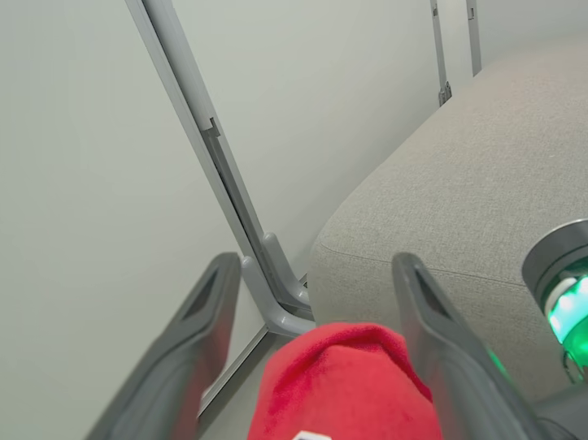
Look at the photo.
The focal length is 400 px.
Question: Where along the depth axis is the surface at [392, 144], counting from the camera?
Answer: 1.257 meters

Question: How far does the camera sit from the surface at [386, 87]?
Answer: 1.196 meters

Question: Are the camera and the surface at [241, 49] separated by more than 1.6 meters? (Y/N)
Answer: N

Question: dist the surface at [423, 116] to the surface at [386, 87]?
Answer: 0.294 meters

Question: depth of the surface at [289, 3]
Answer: 0.852 meters

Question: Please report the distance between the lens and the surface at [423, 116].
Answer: 1.421 meters

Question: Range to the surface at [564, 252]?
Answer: 0.137 meters

